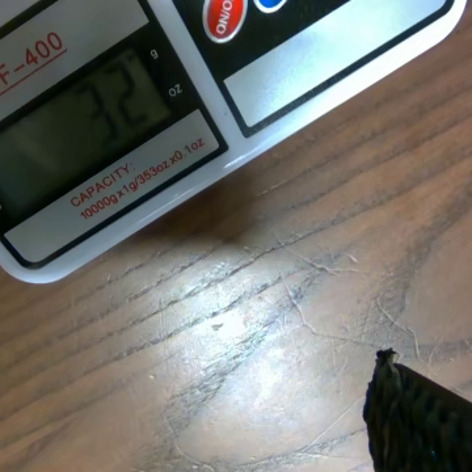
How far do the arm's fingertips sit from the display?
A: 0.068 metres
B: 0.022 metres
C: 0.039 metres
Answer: A
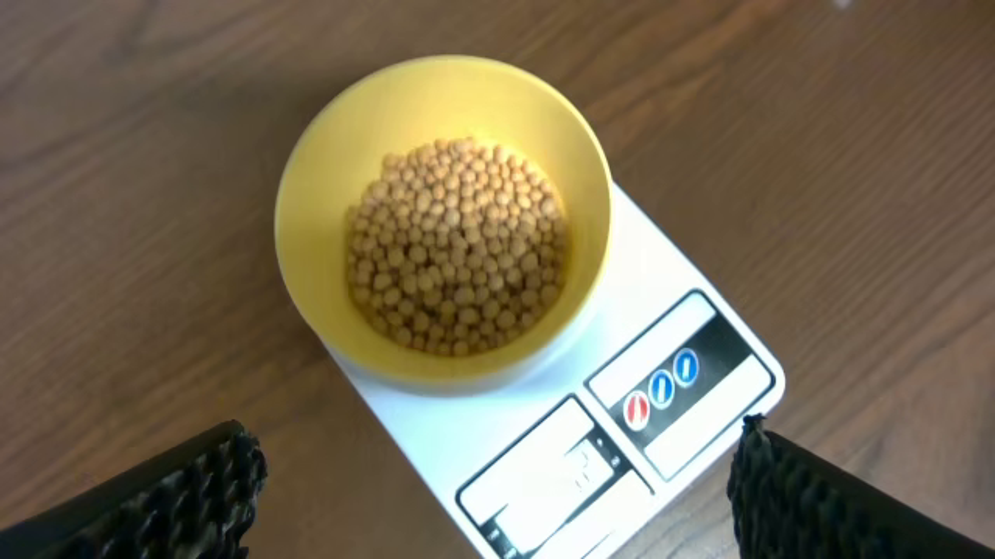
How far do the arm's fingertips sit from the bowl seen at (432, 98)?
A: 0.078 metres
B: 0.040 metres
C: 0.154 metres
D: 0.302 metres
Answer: C
